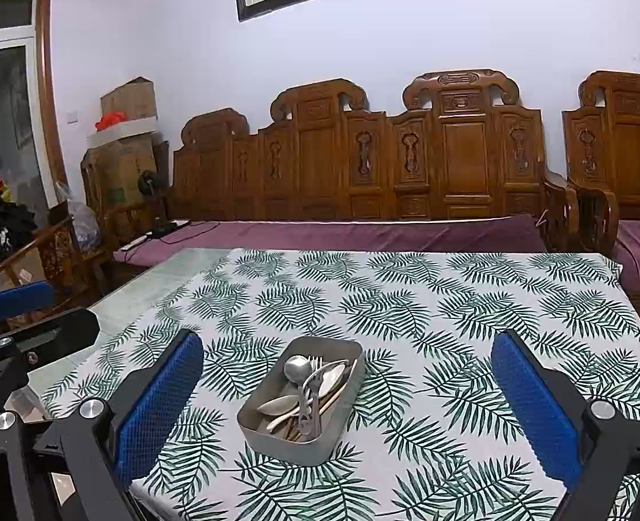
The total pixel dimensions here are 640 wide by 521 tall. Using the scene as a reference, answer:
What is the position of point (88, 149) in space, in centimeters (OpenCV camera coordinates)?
(-151.6, -67.5, 186.8)

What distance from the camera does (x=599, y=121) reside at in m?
1.081

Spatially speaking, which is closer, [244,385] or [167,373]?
[167,373]

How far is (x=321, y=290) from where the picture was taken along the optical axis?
83.9 centimetres

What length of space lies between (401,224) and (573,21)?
49.40 inches

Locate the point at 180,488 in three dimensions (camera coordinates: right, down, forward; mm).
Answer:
(-189, 303, 376)

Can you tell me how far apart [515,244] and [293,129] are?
1199 mm

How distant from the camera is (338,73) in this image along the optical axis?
5.138ft

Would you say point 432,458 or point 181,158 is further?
point 181,158

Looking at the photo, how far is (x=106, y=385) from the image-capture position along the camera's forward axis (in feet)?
1.928

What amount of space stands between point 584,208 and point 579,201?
3.0cm

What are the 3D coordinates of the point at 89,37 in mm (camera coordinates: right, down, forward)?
(-1758, -1577, 1833)

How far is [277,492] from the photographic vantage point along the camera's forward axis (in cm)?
36.7

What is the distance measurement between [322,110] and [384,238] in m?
0.746

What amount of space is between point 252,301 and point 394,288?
0.331m

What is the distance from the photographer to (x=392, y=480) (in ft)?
1.180

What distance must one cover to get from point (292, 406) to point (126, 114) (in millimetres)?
2281

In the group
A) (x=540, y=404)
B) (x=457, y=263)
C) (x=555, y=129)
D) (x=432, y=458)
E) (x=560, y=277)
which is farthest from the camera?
(x=555, y=129)

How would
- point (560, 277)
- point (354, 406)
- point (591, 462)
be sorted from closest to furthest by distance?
point (591, 462) < point (354, 406) < point (560, 277)

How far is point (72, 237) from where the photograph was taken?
129.7 cm

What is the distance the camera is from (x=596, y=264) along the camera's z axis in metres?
0.680

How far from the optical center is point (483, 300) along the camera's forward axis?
668 mm

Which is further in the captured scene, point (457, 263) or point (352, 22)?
point (352, 22)
